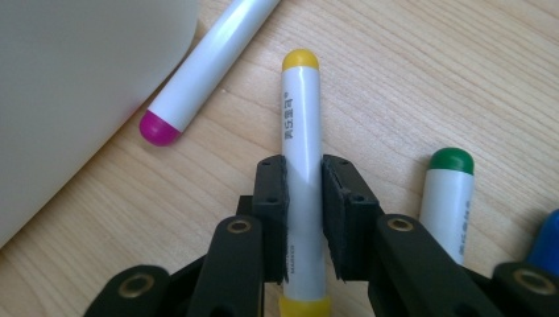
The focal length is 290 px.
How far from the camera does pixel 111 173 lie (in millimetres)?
115

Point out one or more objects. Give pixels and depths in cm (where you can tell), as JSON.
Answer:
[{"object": "magenta-capped marker", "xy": [198, 73], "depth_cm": 10.7}, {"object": "blue cap", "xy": [546, 243]}, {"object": "green-capped marker", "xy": [446, 192], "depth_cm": 9.7}]

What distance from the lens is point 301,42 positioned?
0.123 metres

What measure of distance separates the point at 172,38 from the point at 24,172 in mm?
61

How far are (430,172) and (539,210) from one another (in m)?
0.048

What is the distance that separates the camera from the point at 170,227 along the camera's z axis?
0.362 ft

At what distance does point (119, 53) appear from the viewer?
0.083 metres

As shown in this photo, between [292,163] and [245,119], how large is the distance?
39mm

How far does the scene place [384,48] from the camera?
4.79 inches

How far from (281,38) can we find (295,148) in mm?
61

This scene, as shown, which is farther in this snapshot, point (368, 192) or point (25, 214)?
point (25, 214)

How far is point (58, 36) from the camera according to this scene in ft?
0.215

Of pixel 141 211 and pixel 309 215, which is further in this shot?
pixel 141 211

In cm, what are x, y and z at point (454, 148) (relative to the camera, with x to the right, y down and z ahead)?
(6.2, -0.4, 10.2)

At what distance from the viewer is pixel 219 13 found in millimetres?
126

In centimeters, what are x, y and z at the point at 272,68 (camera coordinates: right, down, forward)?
(-0.3, -3.8, 12.1)

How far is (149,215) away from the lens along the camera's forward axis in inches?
4.39

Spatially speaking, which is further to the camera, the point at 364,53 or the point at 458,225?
the point at 364,53
